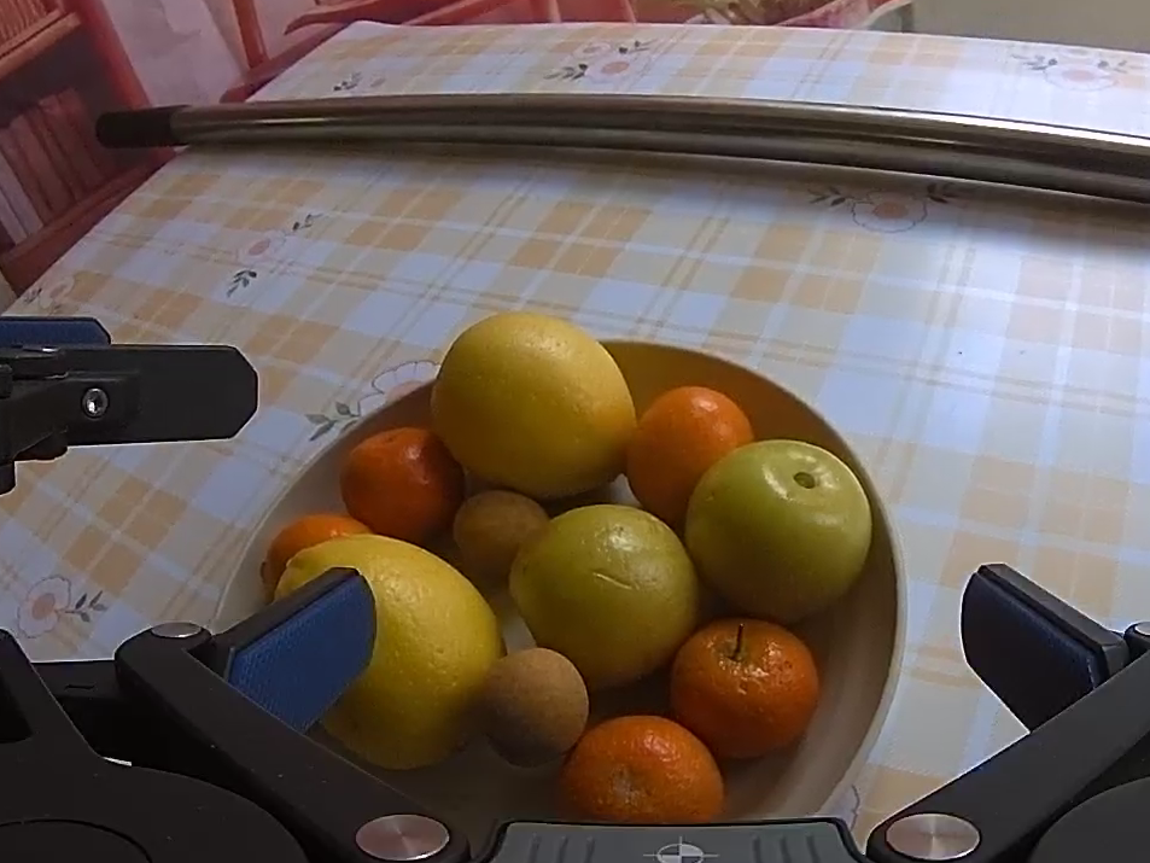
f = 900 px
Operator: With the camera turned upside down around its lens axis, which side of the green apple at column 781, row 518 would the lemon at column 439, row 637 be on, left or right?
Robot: right
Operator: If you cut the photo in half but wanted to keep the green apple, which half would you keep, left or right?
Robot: right
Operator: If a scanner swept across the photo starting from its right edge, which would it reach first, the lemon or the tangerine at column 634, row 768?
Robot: the tangerine
